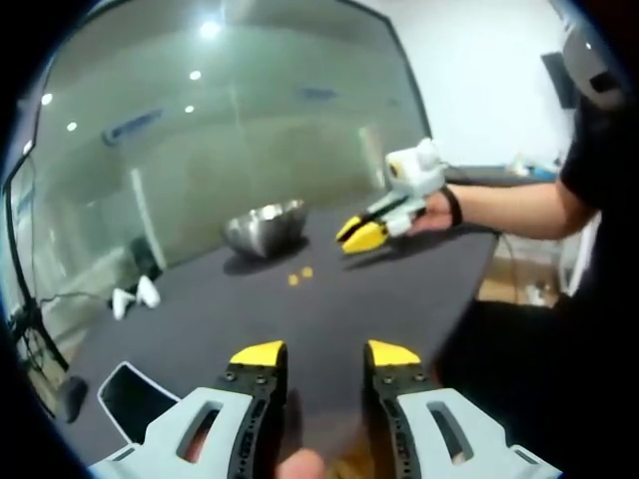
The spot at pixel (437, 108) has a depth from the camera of 121.2 cm.
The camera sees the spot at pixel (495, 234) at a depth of 28.8 cm.
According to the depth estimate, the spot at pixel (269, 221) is 35.6 cm from the camera.
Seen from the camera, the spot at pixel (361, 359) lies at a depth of 15.5 cm.
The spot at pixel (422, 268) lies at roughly 26.1 cm from the camera.
